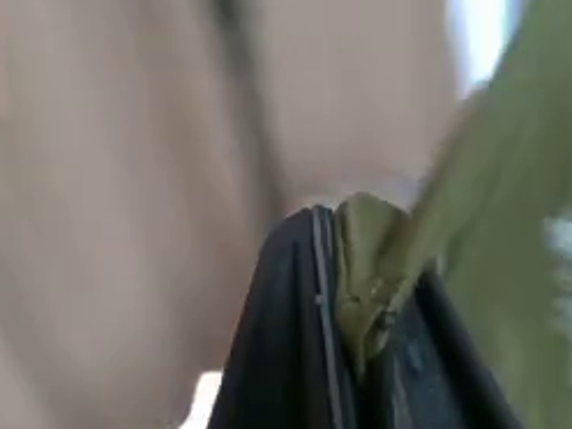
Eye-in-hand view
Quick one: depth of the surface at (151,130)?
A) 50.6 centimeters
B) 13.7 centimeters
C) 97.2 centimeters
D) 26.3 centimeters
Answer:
C
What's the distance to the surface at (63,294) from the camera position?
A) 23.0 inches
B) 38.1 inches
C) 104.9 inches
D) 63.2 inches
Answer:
B
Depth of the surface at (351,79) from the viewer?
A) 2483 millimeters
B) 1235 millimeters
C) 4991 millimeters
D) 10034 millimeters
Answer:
B
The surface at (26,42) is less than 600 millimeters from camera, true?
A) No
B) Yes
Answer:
A
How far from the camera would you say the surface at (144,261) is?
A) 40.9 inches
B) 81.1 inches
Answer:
A
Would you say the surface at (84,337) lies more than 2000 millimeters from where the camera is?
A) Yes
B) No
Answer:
B
